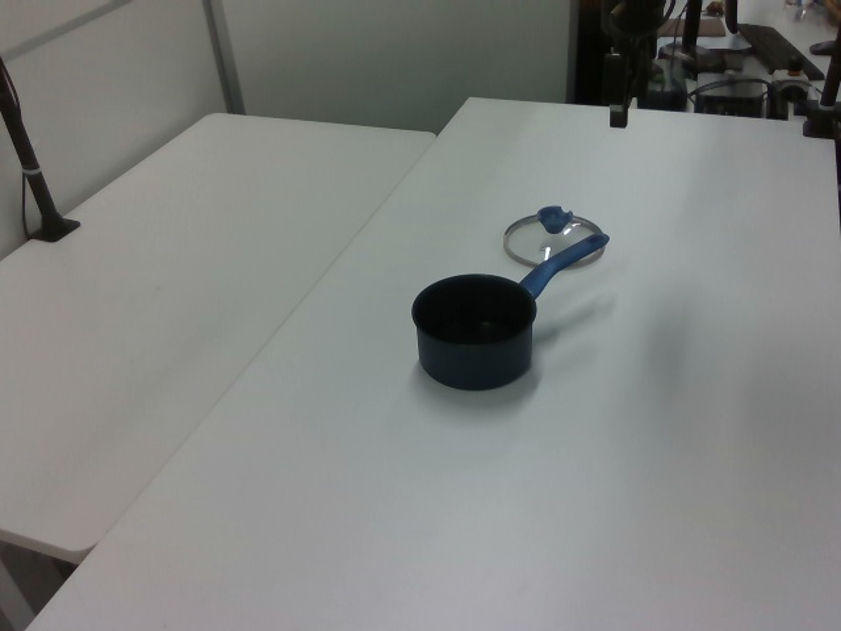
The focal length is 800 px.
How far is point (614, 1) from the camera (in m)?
0.96
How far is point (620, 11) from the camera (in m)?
0.96
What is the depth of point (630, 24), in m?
0.97
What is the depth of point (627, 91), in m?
1.01
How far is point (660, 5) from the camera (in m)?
0.97
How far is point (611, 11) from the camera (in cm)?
97.2
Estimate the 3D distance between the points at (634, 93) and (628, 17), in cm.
15.7
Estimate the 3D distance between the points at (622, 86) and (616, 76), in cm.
1.3
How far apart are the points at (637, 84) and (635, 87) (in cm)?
0.5
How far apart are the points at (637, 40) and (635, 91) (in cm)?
10.7
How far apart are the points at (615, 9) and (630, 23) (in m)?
0.02
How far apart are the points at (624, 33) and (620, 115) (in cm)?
10.0
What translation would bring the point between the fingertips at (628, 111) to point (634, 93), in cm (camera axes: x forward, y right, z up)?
2.8, 1.5, 3.1
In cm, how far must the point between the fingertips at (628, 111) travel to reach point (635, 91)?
4.5
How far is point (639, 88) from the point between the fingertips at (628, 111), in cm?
4.6
